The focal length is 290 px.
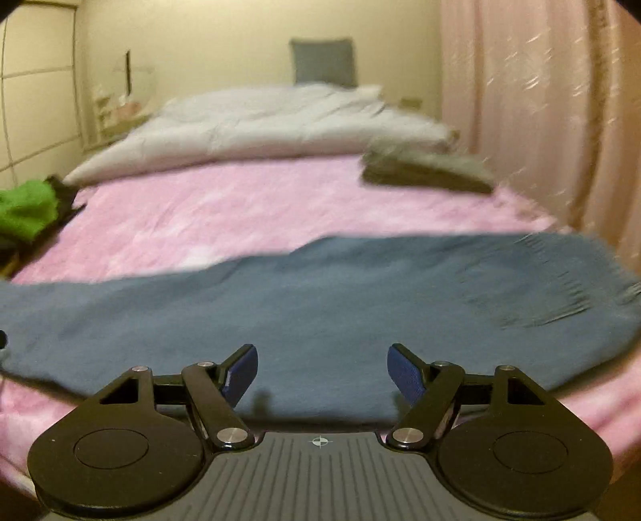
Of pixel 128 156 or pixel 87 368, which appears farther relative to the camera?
pixel 128 156

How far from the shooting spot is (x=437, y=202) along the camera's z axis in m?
0.497

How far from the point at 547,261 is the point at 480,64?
1.613 metres

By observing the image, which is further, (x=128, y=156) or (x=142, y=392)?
(x=128, y=156)

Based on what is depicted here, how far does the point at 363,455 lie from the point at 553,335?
206mm

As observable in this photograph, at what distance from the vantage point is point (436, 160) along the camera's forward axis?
1.949ft

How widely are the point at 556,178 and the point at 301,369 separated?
49.59 inches

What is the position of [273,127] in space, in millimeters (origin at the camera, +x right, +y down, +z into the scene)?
(-145, -479, 873)

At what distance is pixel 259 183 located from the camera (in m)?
0.655

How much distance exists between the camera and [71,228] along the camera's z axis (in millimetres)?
511

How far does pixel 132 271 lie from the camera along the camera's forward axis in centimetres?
35.2

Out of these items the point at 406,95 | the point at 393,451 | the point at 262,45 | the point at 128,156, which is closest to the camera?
the point at 393,451

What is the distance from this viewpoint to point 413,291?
0.248m

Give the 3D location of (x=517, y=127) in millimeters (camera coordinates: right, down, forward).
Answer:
(923, -697, 1042)

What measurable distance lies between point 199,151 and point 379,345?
884mm

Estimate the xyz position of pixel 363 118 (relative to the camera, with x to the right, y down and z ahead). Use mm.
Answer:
(166, -590, 996)

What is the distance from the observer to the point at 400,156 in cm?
57.6

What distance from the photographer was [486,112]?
125.8 cm

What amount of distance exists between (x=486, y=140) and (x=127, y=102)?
7.882 ft

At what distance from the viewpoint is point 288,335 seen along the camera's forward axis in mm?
213

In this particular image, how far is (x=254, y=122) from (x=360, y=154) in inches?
22.82

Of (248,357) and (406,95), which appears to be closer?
(248,357)

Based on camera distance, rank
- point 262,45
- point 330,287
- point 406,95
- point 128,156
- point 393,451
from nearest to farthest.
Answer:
point 393,451 < point 330,287 < point 128,156 < point 262,45 < point 406,95
